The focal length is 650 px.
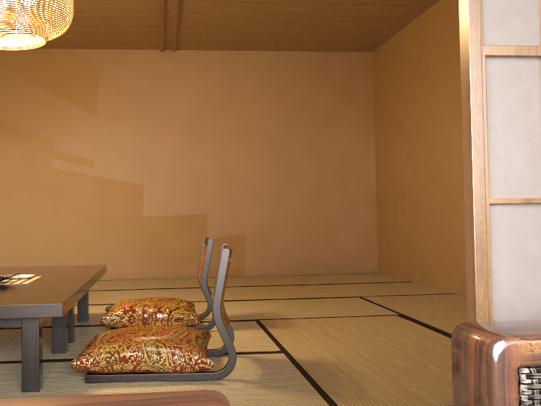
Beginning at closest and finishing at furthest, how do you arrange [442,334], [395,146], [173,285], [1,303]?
[1,303], [442,334], [173,285], [395,146]

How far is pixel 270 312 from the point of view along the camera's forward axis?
4.54 meters

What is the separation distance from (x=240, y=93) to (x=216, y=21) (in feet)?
4.03

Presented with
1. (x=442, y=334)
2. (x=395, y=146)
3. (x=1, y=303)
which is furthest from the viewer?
(x=395, y=146)

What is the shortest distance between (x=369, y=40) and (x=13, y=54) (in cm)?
380

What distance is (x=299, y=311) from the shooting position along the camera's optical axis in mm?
4589

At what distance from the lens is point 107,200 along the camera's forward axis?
694 cm

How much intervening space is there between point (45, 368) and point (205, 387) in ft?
2.75

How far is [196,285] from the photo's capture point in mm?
6307

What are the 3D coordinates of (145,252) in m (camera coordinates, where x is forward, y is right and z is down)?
(7.00, -1.35, 0.54)

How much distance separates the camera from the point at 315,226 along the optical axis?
24.0ft

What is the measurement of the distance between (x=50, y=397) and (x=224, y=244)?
8.16 feet

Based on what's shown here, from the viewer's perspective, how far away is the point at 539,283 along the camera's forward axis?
2.37 metres

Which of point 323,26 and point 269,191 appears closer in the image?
point 323,26

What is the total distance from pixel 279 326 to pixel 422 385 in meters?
1.47

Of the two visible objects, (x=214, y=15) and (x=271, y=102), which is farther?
(x=271, y=102)

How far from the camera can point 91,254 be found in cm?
690

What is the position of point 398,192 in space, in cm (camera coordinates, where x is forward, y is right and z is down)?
(674, 130, -11)

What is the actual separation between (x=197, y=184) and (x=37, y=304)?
4.70 meters

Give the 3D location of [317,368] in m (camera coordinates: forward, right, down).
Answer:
(2.91, 0.21, 0.73)

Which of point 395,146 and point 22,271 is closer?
point 22,271

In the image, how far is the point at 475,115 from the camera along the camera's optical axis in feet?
4.21

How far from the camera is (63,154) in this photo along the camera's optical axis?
22.6 ft
